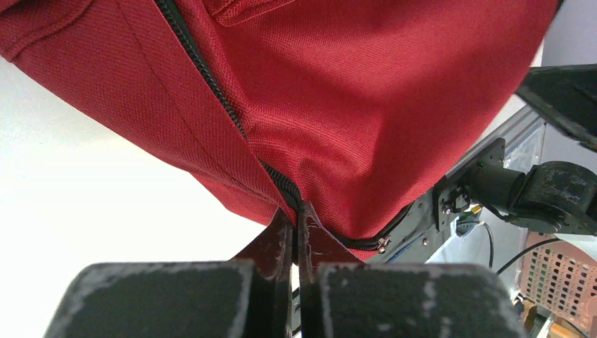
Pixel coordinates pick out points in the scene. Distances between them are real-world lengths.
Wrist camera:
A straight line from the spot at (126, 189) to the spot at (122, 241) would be 36 millimeters long.
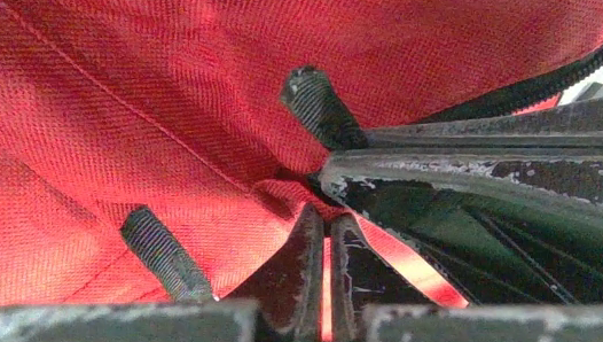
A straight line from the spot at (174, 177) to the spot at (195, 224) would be 19 millimeters long.
